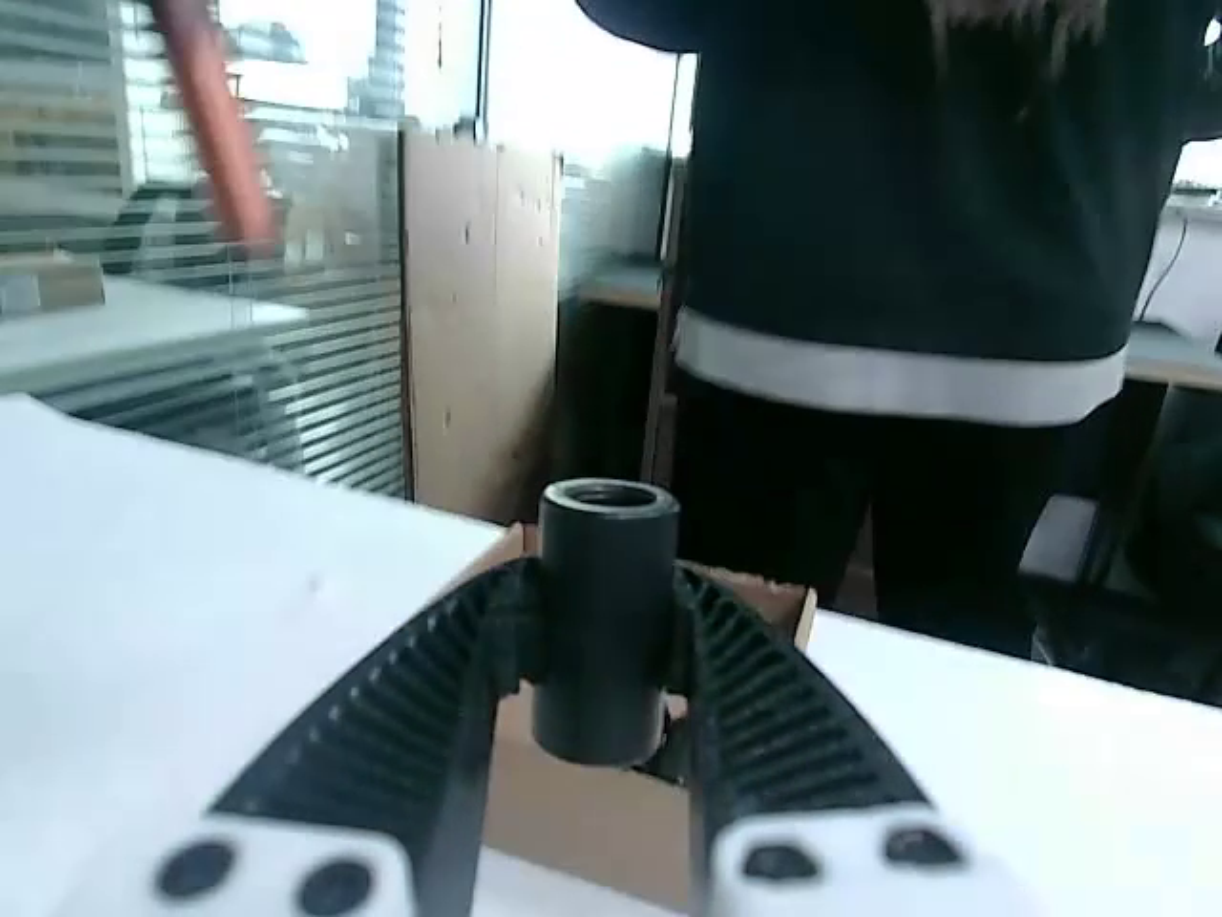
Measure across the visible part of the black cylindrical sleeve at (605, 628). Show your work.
Real size ~ 4.5 cm
Endpoints: (602, 764), (610, 480)
Apparent size = sqrt((610 - 602)**2 + (764 - 480)**2) = 284 px
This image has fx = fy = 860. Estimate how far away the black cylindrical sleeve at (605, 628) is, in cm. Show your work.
Distance from the camera = focal length * real size / apparent size = 860 * 4.5 / 284 = 13.6 cm
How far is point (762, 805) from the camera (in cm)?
8.4
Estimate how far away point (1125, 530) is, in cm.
161.9
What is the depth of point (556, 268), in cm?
142.8
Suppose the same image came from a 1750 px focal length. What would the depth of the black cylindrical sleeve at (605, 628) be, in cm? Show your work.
Distance from the camera = focal length * real size / apparent size = 1750 * 4.5 / 284 = 27.7 cm
